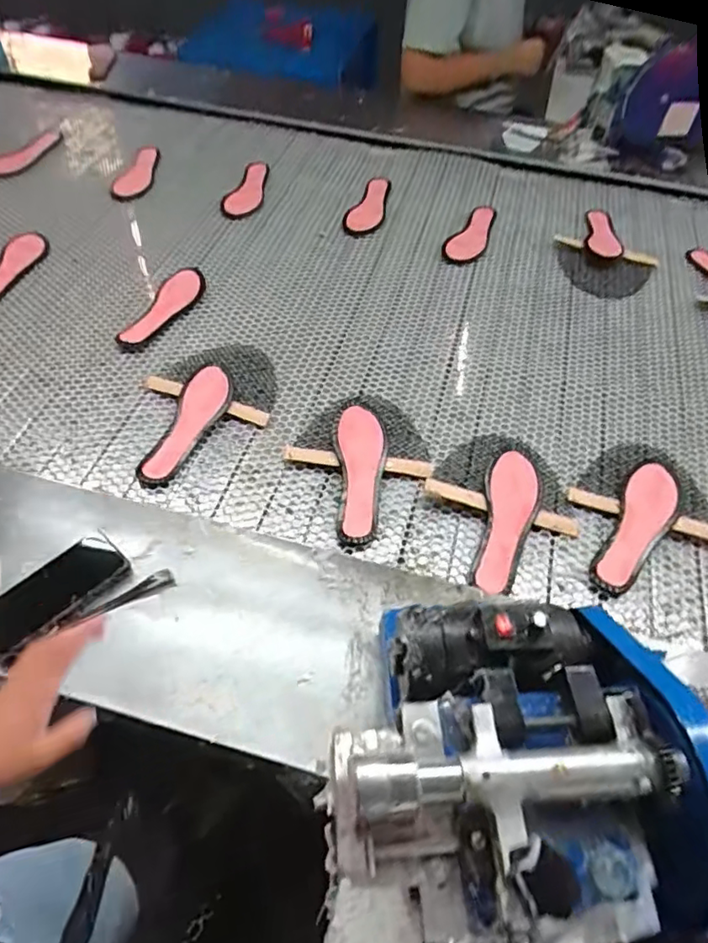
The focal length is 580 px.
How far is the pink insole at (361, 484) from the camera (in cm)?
84.7
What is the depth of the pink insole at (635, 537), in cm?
80.6
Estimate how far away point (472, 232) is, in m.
1.266
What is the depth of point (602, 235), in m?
1.284
